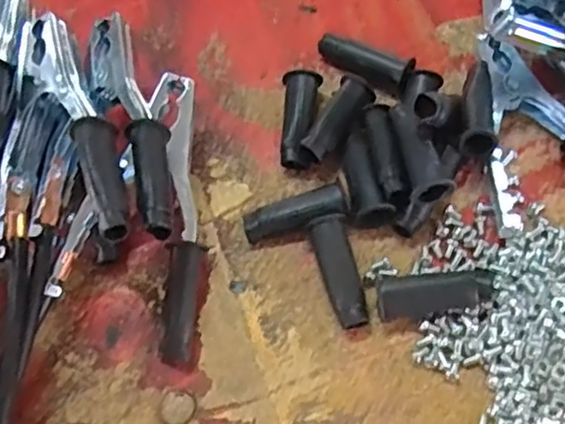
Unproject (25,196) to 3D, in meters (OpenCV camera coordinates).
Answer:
(-0.136, -0.009, 0.347)

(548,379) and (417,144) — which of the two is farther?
(417,144)

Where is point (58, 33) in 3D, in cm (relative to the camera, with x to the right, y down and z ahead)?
(-12.5, -10.0, 36.1)

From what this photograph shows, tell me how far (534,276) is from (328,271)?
114 millimetres

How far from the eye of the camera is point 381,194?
1.195 feet

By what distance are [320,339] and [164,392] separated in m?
0.09

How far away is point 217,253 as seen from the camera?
376mm

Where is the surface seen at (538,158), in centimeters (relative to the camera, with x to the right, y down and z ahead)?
(15.8, -3.3, 39.3)

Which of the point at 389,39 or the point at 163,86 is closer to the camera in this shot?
the point at 163,86

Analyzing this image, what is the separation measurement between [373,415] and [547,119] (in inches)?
8.43

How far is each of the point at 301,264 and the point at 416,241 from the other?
0.07 m

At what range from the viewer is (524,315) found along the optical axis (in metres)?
0.34

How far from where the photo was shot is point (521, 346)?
0.34 meters

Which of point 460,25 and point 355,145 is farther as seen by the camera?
point 460,25

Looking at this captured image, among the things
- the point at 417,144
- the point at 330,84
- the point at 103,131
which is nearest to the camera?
the point at 103,131

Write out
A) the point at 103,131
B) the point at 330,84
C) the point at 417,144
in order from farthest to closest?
the point at 330,84, the point at 417,144, the point at 103,131

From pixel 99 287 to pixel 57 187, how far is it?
62 mm

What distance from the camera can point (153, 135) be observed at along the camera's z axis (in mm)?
334

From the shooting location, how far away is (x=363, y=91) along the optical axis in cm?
40.1

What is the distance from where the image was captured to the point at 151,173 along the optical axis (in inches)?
12.60

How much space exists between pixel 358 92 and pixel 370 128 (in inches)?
1.16

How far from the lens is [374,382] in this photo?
0.34 meters

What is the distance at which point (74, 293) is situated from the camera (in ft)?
1.20
